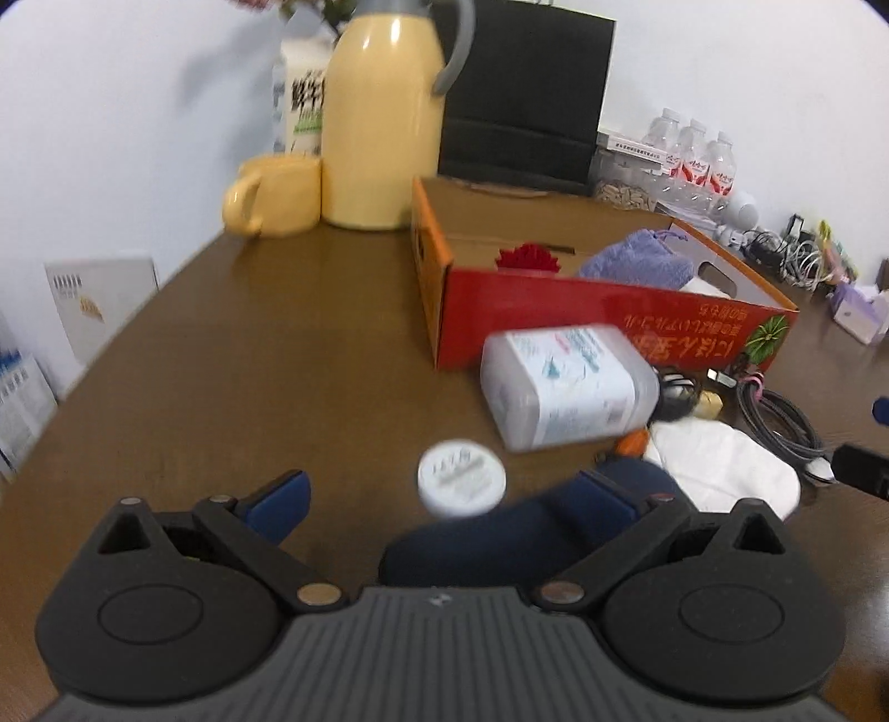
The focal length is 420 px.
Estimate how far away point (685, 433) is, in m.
0.217
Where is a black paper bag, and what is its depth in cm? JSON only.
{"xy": [527, 94], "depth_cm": 46.9}
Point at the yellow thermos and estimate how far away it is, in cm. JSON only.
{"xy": [383, 123], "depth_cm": 37.3}
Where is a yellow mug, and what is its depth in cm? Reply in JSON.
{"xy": [274, 194], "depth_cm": 38.8}
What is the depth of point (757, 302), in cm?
31.9
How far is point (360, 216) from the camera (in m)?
0.433
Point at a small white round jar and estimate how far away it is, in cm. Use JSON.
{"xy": [460, 479], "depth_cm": 18.4}
